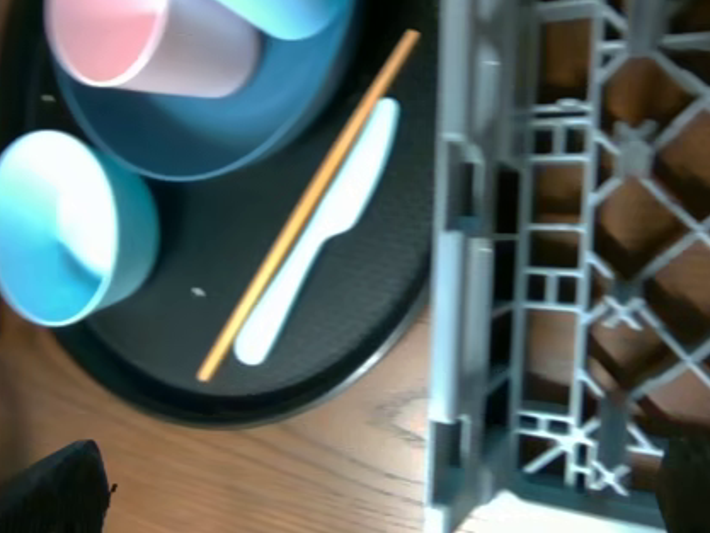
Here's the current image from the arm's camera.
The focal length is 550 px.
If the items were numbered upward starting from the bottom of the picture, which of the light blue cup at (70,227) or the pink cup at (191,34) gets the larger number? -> the pink cup
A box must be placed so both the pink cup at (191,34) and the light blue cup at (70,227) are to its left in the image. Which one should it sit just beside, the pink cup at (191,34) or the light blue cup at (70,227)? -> the pink cup
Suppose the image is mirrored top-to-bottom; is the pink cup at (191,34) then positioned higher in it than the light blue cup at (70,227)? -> no
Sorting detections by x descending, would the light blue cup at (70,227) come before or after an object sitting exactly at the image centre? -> after
